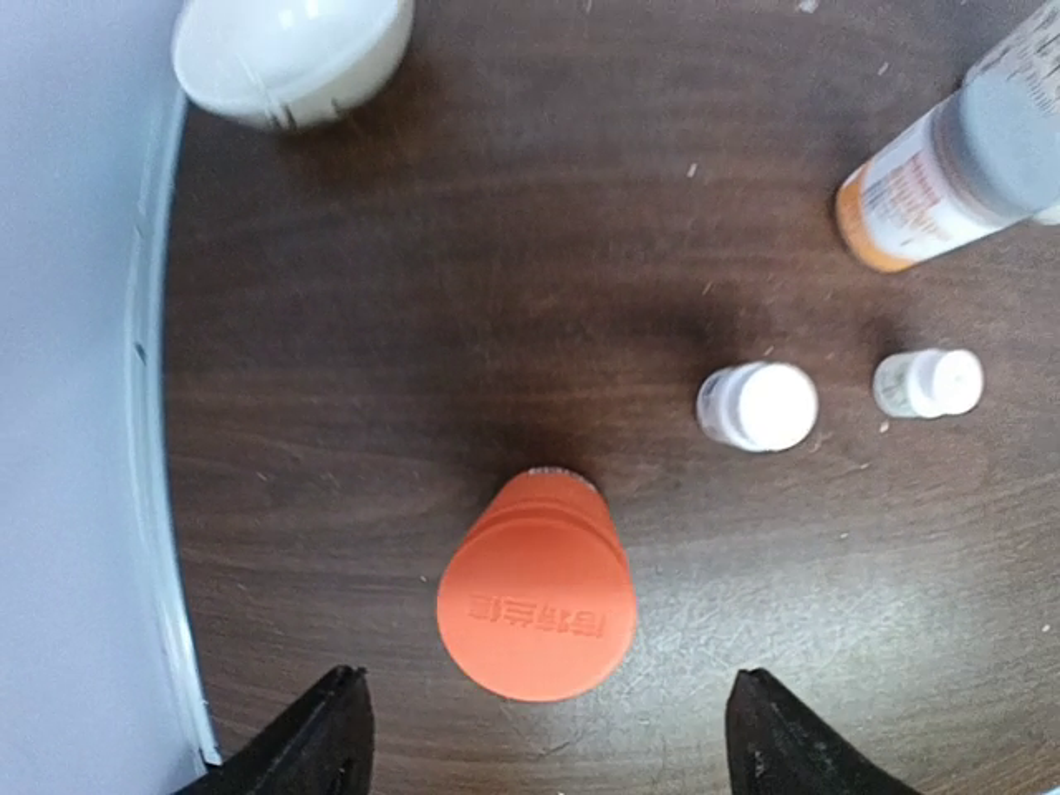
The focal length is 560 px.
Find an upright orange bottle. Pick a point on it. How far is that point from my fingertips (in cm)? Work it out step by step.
Where the fingertips would meet: pixel (551, 703), depth ≈ 9.3 cm
Upright orange bottle: pixel (537, 600), depth ≈ 13.6 cm
Ahead = object depth - fingertip depth = 13.6 - 9.3 = 4.3 cm
Right of the fingertips ≈ -0.3 cm
Down from the fingertips ≈ -0.6 cm
Distance = √(ahead² + right² + down²) = √(4.3² + (-0.3)² + (-0.6)²) = 4.4 cm
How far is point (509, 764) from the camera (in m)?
0.246
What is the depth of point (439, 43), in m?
0.241
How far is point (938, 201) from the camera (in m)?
0.159
